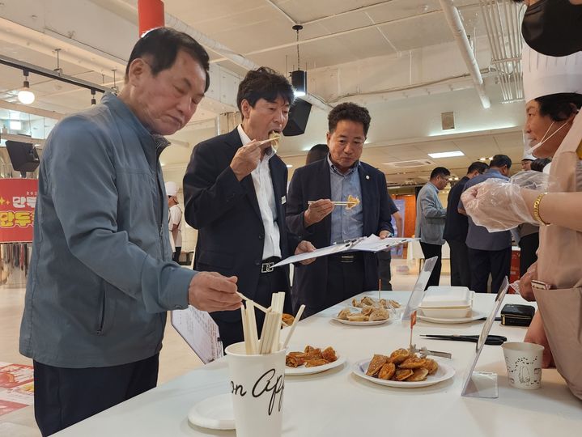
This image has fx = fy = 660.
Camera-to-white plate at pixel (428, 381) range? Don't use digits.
one hundred thirty-eight centimetres

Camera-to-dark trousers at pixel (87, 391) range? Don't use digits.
one hundred fifty centimetres

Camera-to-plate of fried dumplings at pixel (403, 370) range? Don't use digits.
one hundred forty-three centimetres

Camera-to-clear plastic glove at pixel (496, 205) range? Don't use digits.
one hundred thirty-nine centimetres

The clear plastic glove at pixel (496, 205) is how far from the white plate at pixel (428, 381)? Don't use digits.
thirty-nine centimetres

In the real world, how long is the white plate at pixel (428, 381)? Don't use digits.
twenty-one centimetres

